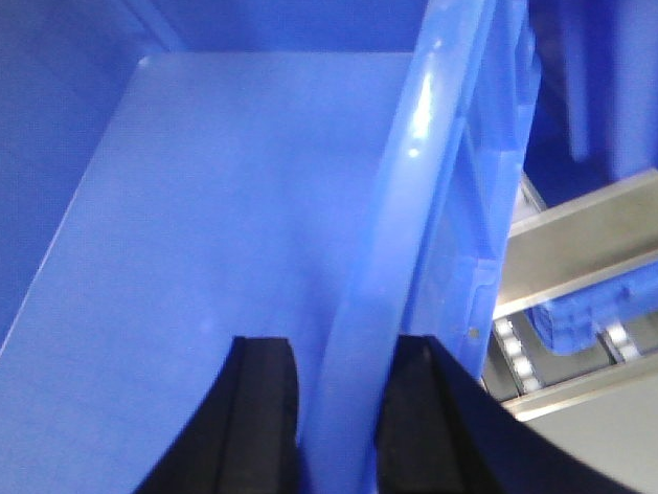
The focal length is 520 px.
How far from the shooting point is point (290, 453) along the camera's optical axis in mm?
82

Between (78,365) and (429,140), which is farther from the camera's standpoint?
(78,365)

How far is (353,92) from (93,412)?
0.260 meters

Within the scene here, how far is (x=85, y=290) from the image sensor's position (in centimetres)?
35.2

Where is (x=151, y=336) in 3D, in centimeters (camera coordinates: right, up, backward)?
(-11.2, -5.6, -32.4)

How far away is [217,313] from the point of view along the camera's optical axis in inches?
12.20

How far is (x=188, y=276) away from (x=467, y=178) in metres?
0.206

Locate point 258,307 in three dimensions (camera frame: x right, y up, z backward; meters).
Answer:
(-0.041, -0.035, -0.298)

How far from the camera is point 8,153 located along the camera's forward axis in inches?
12.18

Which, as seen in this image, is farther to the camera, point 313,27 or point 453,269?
point 313,27

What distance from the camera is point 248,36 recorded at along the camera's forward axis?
0.371 metres

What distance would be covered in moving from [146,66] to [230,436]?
15.52 inches

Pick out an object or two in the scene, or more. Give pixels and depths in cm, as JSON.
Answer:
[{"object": "blue bin", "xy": [203, 205], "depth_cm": 33.9}]

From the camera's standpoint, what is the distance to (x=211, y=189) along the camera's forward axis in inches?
13.43

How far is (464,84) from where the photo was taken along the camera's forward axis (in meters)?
0.145

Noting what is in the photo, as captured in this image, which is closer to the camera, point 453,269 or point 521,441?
point 521,441

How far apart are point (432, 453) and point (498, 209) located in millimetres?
183

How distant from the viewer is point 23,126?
32.3 cm
